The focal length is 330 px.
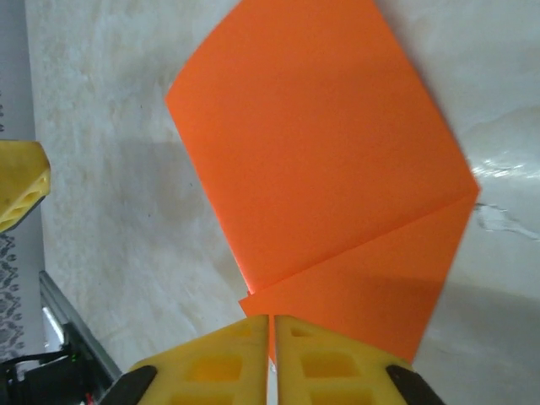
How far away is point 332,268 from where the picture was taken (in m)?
0.120

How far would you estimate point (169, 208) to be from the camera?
0.232m

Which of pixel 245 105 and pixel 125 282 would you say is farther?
pixel 125 282

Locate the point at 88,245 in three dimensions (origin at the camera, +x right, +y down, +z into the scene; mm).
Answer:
(-214, 47, 387)

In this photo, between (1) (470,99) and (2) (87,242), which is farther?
(2) (87,242)

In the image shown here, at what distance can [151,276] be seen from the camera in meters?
0.265

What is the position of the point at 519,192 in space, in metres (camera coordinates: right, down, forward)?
(0.067, -0.004, 0.088)

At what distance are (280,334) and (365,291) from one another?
49 millimetres

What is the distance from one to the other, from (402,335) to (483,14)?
0.100 meters

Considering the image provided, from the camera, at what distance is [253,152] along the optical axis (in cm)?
13.1

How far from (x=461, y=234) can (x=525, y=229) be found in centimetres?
1.6

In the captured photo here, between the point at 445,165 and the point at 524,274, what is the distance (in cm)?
3.6

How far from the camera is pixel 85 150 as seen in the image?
360 mm

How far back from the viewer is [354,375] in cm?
6.4

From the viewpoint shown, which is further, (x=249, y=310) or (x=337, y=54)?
(x=249, y=310)

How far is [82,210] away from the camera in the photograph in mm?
392

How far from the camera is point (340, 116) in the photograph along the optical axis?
0.369ft

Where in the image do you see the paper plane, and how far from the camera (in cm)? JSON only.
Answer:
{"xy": [329, 169], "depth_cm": 11.7}
